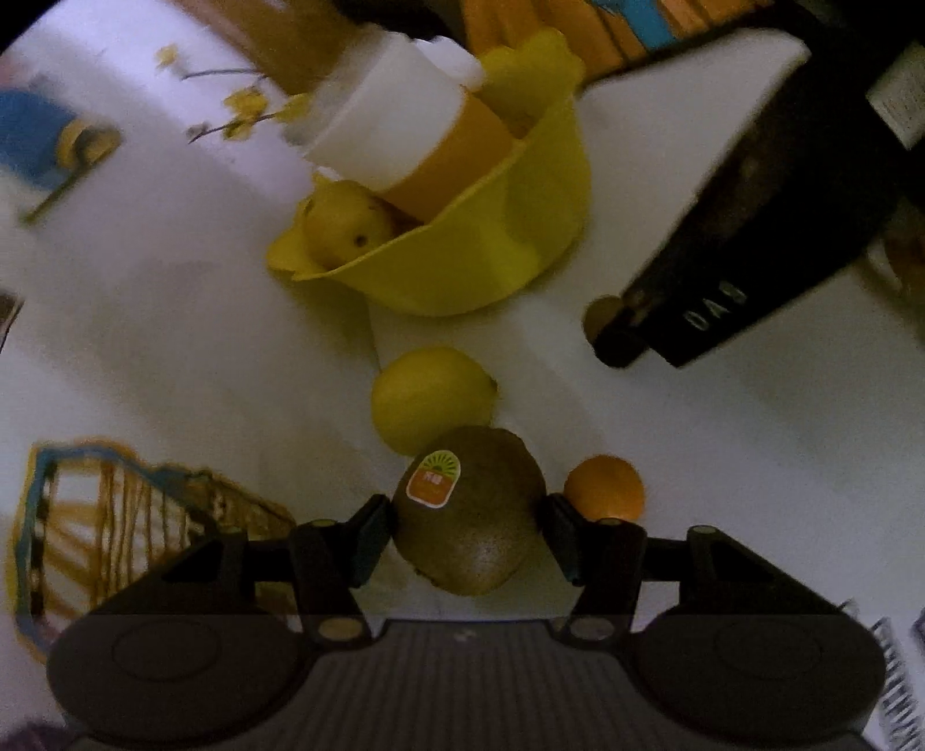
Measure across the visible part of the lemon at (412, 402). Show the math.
Real span ≈ 6.1 cm
Opposite edges: (372, 419), (488, 373)
Span in pixels = √((488 − 372)² + (419 − 373)²) = 125 px
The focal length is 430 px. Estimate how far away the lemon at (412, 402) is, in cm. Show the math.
Distance from the camera = focal length × real span / span in pixels = 430 × 6.1 / 125 = 21.0 cm
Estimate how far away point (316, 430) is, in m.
0.19
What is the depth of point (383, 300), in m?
0.23
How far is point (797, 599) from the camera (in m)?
0.06
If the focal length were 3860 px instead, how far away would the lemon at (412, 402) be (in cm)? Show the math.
Distance from the camera = focal length × real span / span in pixels = 3860 × 6.1 / 125 = 188.4 cm
